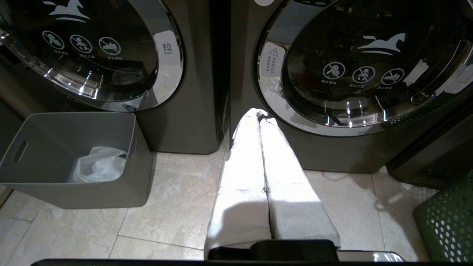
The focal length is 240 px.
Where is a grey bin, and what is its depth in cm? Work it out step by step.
Location: (58, 136)
Endpoints: (74, 112), (76, 208)
Apparent span = √((76 - 74)² + (208 - 112)²) = 96 px
Actual span ≈ 36.2 cm
Depth = focal length · actual span / apparent span = 240 · 36.2 / 96 = 90.5 cm
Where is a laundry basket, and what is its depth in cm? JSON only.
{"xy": [444, 213], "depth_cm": 82.4}
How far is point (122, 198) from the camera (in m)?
0.86
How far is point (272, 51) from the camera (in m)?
0.58
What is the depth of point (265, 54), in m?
0.59
